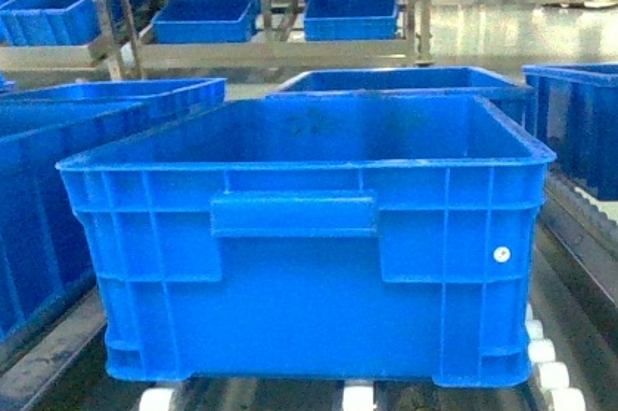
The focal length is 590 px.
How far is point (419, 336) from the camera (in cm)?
40.3
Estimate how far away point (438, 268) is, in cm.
38.0
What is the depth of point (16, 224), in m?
0.495
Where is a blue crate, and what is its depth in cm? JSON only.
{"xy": [331, 239], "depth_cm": 37.5}
